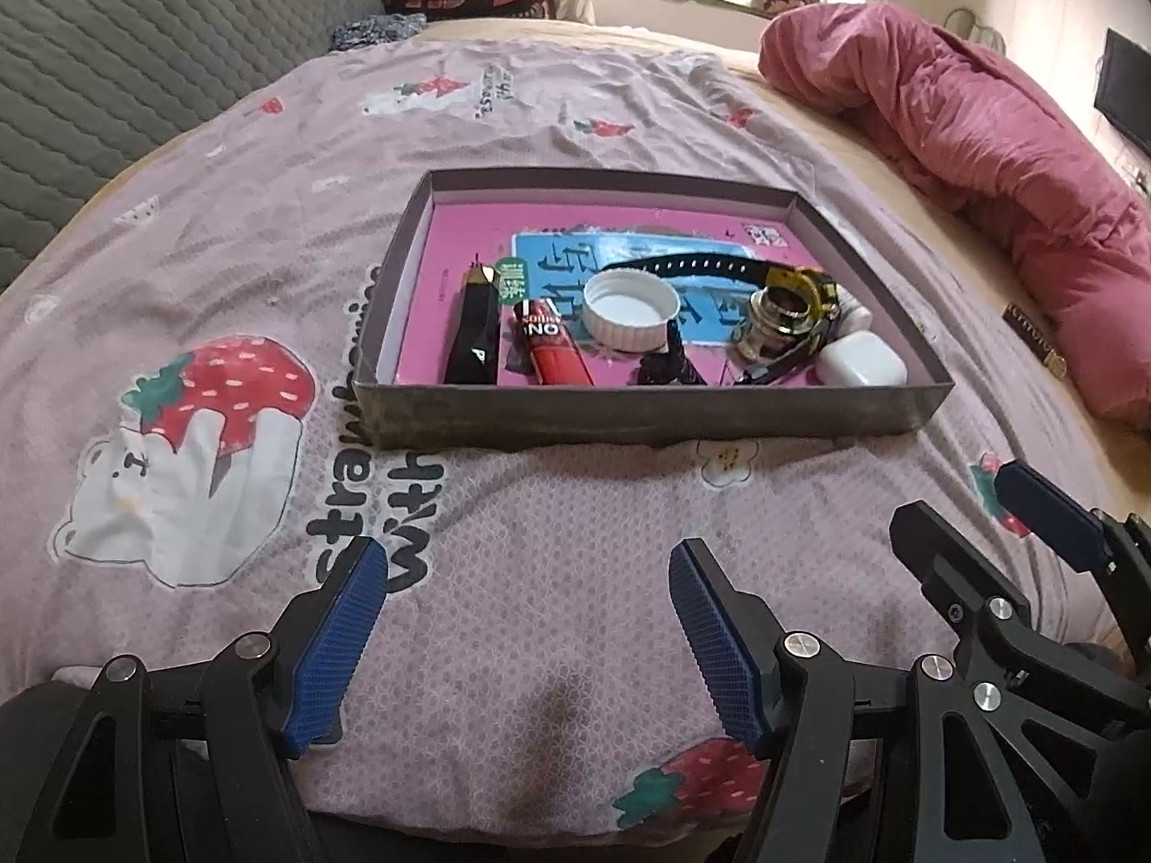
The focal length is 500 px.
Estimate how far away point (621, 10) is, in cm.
210.9
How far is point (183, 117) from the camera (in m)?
0.558
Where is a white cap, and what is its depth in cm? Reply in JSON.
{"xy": [628, 308], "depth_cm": 25.3}
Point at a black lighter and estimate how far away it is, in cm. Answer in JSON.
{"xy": [471, 359], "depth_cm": 21.5}
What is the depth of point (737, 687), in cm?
7.2
